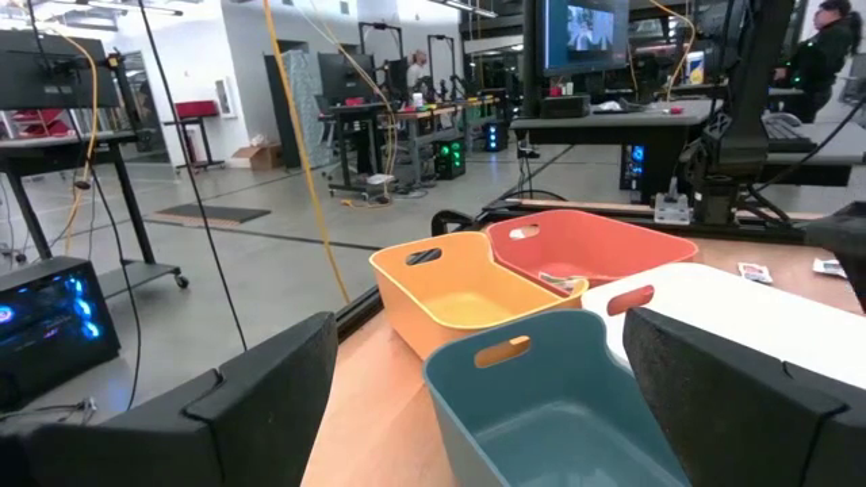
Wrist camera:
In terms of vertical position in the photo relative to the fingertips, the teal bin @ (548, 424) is further down.
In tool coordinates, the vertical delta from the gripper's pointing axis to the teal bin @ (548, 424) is 19 cm down.
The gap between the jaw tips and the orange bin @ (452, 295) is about 43 cm.
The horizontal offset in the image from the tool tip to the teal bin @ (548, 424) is 7 cm to the right.
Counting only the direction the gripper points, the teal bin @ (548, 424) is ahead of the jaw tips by 17 cm.
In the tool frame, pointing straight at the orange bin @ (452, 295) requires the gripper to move down.
